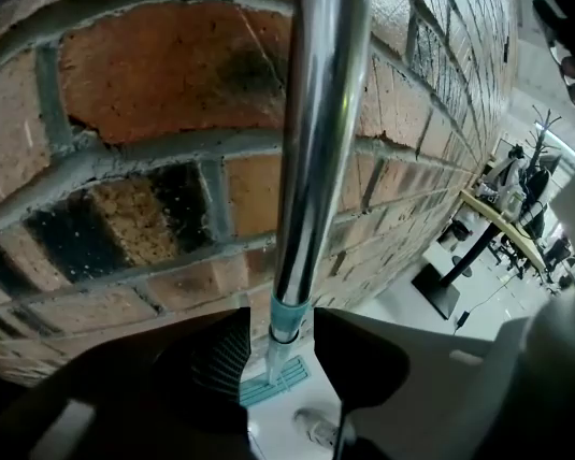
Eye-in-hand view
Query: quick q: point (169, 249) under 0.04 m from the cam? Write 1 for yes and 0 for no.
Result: 0
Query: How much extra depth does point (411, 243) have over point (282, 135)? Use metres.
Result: Approx. 0.401 m.
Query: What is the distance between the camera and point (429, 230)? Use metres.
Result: Approx. 0.591 m.
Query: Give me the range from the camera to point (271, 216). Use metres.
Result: Approx. 0.098 m.
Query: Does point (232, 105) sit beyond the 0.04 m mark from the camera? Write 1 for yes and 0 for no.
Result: 1
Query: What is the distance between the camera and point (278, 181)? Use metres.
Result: Approx. 0.085 m.
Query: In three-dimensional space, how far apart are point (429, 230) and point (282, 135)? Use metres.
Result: Approx. 0.817 m.
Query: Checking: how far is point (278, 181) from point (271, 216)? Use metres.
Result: Approx. 0.023 m.
